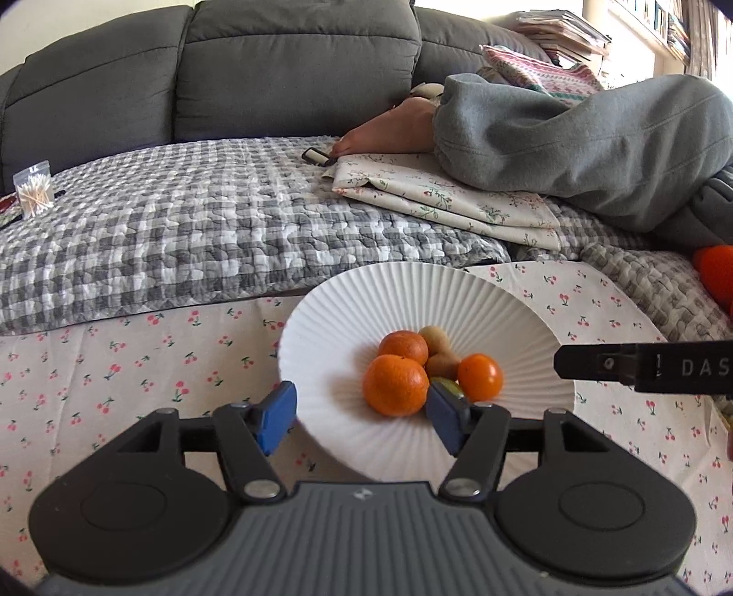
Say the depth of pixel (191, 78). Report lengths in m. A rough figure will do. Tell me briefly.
Along the camera's viewing axis, pixel (191, 78) is 0.60 m out.
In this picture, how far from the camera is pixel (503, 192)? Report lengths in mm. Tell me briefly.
The distance from the camera to pixel (503, 192) is 461 mm.
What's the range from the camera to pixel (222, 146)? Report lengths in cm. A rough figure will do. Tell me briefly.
Relative to the camera, pixel (222, 146) sits at a depth of 60 cm.
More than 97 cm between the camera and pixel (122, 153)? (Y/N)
N
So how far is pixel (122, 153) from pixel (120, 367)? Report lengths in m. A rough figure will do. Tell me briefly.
The actual distance between pixel (122, 153) and pixel (120, 367) is close to 0.62 m.
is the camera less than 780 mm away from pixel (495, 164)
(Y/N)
Y
